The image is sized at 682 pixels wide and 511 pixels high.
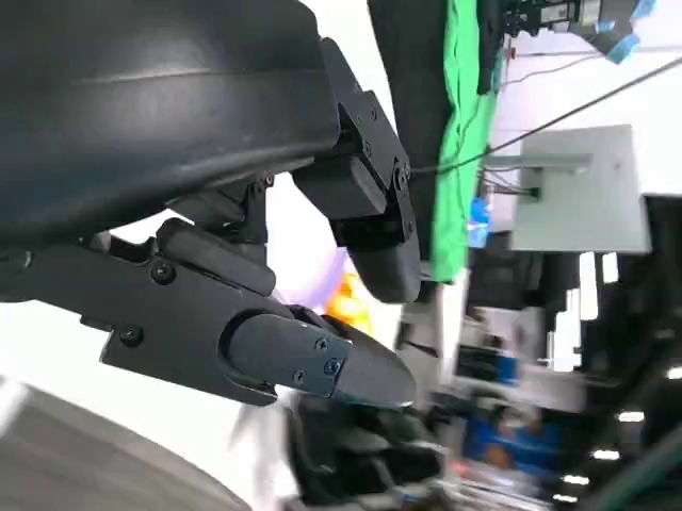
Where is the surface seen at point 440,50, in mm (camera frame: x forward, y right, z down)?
(581, 131, -290)

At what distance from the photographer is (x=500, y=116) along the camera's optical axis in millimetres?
1911

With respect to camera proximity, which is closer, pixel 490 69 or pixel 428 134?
pixel 428 134

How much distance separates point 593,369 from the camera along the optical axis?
180.69 inches

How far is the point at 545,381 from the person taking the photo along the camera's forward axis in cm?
472.9

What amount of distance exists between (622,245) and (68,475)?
1.528m

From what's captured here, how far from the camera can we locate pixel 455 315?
57.44 inches

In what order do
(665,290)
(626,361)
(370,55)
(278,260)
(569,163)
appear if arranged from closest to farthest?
(278,260), (370,55), (569,163), (665,290), (626,361)

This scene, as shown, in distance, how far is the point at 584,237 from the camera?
115.5cm

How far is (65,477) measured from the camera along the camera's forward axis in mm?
1006

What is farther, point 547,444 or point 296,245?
point 547,444

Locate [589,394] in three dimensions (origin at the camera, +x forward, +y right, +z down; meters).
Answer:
(4.574, 2.676, 1.519)

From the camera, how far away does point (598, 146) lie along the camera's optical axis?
1.317 metres

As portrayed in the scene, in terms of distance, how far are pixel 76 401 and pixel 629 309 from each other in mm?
5034

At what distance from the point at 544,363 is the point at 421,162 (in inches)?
187.03

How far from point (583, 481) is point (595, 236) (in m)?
4.274

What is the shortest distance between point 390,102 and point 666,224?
156.99 inches

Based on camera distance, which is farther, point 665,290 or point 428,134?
point 665,290

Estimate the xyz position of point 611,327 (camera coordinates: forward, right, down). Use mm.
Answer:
(4412, 2806, 749)

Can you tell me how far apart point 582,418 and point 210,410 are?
17.309ft

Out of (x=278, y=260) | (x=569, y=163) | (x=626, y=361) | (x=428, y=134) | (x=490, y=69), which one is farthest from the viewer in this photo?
(x=626, y=361)

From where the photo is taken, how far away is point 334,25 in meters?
0.427

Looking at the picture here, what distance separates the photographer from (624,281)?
13.654 ft
